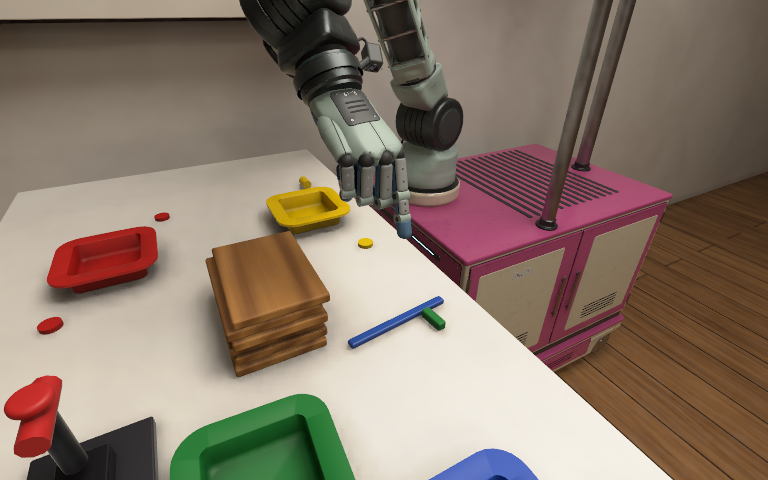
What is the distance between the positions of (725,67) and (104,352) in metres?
2.83

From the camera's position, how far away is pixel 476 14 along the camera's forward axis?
49.23 inches

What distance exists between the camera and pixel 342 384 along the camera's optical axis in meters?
0.41

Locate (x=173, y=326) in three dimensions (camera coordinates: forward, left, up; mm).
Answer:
(475, 252, -103)

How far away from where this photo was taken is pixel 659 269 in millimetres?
1886

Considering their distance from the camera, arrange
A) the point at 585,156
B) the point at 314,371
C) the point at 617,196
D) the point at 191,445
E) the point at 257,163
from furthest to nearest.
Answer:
the point at 585,156 > the point at 617,196 > the point at 257,163 > the point at 314,371 > the point at 191,445

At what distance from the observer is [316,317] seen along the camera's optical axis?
423 mm

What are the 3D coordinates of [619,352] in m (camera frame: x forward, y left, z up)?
(1.439, -0.852, -0.407)

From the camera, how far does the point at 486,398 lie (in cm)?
39.4

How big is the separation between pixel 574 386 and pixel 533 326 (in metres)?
0.39

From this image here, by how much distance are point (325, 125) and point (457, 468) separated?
0.30 m

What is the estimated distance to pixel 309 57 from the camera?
0.35 meters

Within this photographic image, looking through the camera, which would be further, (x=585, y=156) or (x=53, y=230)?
(x=585, y=156)

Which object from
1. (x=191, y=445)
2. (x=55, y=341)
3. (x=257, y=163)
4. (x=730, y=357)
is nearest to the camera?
(x=191, y=445)

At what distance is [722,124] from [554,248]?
7.180 feet

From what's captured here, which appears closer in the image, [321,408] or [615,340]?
[321,408]

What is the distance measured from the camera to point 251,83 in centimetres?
103.8

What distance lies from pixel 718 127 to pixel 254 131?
2.64 meters

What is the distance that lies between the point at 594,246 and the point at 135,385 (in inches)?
41.08

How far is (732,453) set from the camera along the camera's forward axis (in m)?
1.12

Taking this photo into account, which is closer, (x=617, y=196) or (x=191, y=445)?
(x=191, y=445)

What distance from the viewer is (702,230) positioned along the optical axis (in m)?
2.21

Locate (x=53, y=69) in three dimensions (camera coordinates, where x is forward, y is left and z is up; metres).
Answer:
(0.844, 0.702, 0.362)
